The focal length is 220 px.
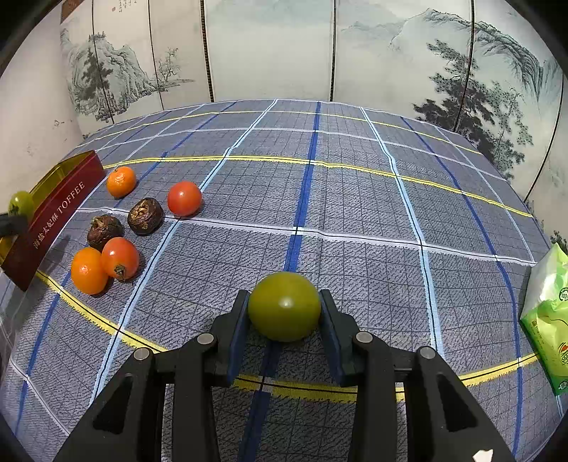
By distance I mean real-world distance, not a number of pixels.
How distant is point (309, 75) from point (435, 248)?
0.800 m

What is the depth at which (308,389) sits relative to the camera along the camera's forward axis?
9.4 centimetres

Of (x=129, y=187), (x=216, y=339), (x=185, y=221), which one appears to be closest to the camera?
(x=216, y=339)

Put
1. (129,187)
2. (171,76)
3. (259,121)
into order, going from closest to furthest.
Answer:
(129,187) → (259,121) → (171,76)

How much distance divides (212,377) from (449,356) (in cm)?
13.6

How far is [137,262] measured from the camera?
13.6 centimetres

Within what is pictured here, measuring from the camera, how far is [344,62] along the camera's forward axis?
56.8cm

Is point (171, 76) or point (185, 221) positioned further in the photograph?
point (171, 76)

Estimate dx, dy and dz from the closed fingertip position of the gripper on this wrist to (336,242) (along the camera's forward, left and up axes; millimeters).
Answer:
(29, -39, 36)

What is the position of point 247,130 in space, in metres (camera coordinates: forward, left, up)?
(0.314, 0.055, 0.177)

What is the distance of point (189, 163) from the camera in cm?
25.0

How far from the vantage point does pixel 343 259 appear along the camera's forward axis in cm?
14.8

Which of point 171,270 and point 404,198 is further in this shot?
point 404,198

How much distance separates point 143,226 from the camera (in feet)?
0.523

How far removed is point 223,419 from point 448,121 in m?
0.947

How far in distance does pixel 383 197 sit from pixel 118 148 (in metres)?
0.504

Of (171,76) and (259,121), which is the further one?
(171,76)

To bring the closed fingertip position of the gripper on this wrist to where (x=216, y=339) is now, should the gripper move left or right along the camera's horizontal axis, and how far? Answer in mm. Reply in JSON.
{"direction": "left", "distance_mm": 26}

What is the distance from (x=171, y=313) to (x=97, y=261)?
2.91 inches

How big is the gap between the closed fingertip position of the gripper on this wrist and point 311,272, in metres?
0.028

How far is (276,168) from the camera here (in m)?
0.229

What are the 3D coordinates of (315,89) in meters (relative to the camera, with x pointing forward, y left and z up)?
(0.685, -0.126, 0.581)

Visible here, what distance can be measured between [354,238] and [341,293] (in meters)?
0.048

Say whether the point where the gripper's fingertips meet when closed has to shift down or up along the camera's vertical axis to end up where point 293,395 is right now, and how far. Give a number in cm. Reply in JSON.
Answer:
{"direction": "down", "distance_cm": 4.3}

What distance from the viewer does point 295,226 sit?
0.170 metres

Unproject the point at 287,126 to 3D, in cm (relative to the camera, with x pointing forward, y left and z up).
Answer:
(32.0, -0.9, 18.7)

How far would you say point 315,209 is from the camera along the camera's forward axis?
18.2 cm
